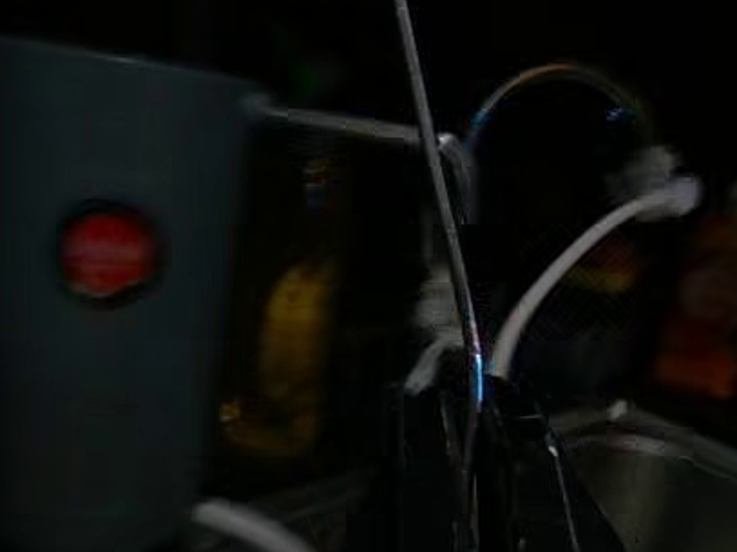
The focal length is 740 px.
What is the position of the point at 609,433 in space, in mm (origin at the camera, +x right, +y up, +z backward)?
(235, -153, -702)

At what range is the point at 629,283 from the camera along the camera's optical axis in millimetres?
720

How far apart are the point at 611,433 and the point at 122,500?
501mm

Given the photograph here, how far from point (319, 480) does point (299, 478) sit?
0.015 m

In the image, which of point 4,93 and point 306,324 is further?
point 306,324

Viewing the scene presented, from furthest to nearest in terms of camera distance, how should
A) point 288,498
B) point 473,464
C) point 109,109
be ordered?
point 288,498, point 109,109, point 473,464

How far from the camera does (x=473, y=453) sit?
92mm

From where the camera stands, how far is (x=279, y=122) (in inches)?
13.66

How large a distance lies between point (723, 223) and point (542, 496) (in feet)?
2.481

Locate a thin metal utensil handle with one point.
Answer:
[430, 133]

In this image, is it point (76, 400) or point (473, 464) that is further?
point (76, 400)

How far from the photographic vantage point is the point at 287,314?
1.543 ft

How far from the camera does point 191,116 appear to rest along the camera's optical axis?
0.310m

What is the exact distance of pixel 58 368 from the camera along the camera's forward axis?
32.2 centimetres

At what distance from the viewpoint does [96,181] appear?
0.991ft

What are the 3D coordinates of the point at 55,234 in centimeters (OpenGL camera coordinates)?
(-12.5, 1.7, -30.5)

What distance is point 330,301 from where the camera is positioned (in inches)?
18.80

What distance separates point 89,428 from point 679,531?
572 mm
